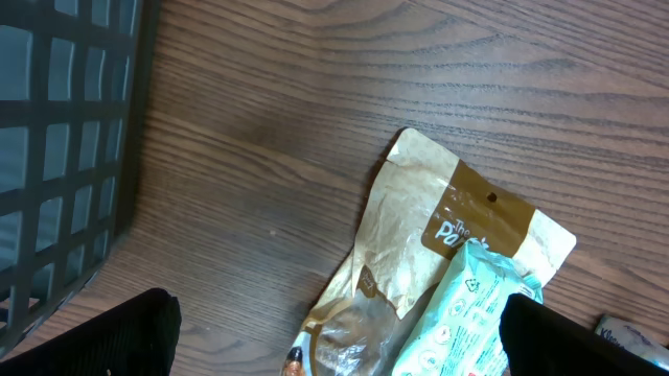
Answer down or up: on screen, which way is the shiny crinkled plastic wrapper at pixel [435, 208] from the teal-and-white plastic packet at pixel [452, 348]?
up
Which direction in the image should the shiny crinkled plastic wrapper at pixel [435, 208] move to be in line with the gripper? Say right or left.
left
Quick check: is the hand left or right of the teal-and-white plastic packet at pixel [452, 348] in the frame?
left
